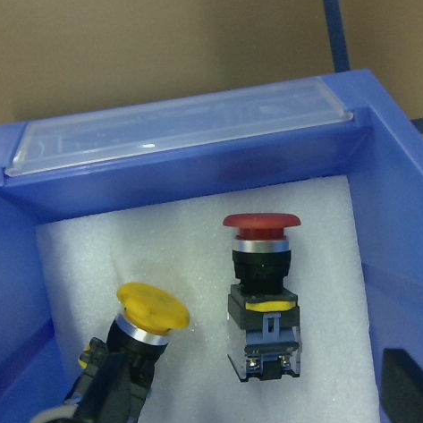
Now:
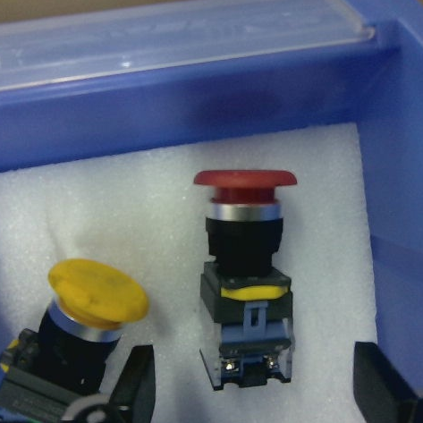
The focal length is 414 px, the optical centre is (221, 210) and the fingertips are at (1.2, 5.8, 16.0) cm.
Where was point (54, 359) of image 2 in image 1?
[120, 358]
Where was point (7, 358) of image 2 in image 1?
[86, 357]
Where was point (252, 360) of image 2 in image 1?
[269, 359]
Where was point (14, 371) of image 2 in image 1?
[91, 367]
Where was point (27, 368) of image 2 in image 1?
[99, 365]
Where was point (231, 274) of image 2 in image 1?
[252, 293]
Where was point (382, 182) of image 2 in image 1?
[367, 220]
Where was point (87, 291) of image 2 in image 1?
[147, 306]
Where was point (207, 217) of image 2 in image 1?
[234, 250]
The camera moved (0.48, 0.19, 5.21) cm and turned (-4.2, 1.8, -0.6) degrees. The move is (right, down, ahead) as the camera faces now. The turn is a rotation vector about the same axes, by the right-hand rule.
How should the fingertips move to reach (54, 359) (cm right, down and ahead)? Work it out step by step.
In image 1: (120, 358)
Lens distortion: small
Corrected for the turn = (120, 358) rotated by (4.2, -1.8, 0.6) degrees = (107, 325)
Disparity in x = 107 - 54 = 53 px
Pixels from centre = 107 - 221 = -114 px
Depth = (focal length · move right - pixels from centre · move ahead) / disparity = (414 · 0.48 - (-114) · 5.21) / 53 = (198.72 - (-593.94)) / 53 = 792.66 / 53 = 15.0 cm
Right of the camera = (x - centre x) · depth / focal length = (54 - 221) · 15.0 / 414 = -6.1 cm
Down from the camera = (y - centre y) · depth / focal length = (359 - 210) · 15.0 / 414 = 5.4 cm
From the fingertips = (right, down, depth) - fingertips = (-6.1, 5.4, 15.0) - (1.2, 5.8, 16.0) = (-7.3, -0.4, -1.0) cm
Between the fingers? no
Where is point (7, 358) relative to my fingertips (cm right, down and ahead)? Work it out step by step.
In image 1: (86, 357)
Lens distortion: small
Corrected for the turn = (86, 357) rotated by (4.2, -1.8, 0.6) degrees = (73, 324)
Disparity in x = 73 - 7 = 66 px
Pixels from centre = 73 - 221 = -148 px
Depth = (focal length · move right - pixels from centre · move ahead) / disparity = (414 · 0.48 - (-148) · 5.21) / 66 = (198.72 - (-771.08)) / 66 = 969.8 / 66 = 14.7 cm
Right of the camera = (x - centre x) · depth / focal length = (7 - 221) · 14.7 / 414 = -7.6 cm
Down from the camera = (y - centre y) · depth / focal length = (358 - 210) · 14.7 / 414 = 5.3 cm
From the fingertips = (right, down, depth) - fingertips = (-7.6, 5.3, 14.7) - (1.2, 5.8, 16.0) = (-8.8, -0.5, -1.3) cm
Between the fingers? no
